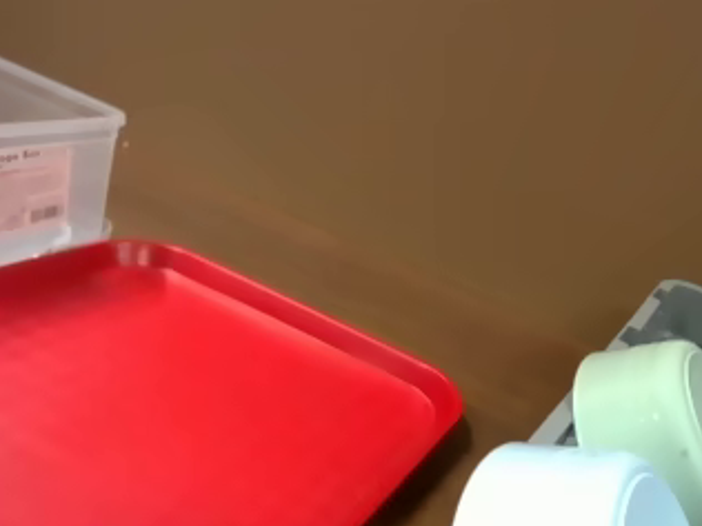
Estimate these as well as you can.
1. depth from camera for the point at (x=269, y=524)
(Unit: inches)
The camera is 13.9 inches from the point at (x=269, y=524).
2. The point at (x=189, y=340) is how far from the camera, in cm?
49.5 centimetres from the camera.
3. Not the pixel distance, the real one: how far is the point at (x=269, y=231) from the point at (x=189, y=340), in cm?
Roughly 21.7 centimetres in a straight line.
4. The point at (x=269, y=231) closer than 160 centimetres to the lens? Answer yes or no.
Yes
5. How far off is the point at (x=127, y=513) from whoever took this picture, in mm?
I'd estimate 348 millimetres.
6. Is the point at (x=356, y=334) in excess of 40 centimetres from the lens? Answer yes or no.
Yes
